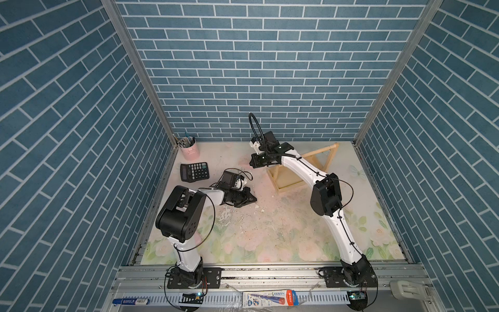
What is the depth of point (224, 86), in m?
0.977
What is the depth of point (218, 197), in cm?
68.6
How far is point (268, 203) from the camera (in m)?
0.964
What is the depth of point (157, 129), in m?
1.069
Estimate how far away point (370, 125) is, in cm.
114.7
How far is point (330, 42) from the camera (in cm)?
81.8
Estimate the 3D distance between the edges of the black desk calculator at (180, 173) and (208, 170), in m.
0.147
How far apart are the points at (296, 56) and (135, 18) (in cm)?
67.3
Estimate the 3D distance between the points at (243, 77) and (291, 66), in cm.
24.0
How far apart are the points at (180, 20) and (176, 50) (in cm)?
12.4
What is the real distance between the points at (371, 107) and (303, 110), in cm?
38.3
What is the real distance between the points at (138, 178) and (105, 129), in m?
0.285
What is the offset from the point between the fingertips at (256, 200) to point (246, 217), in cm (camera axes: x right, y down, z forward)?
-4.7, 7.9, -2.6
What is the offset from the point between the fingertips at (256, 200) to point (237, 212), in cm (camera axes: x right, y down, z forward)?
-9.1, 5.6, -0.9
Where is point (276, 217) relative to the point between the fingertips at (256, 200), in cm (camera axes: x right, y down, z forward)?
9.7, 7.9, -2.3
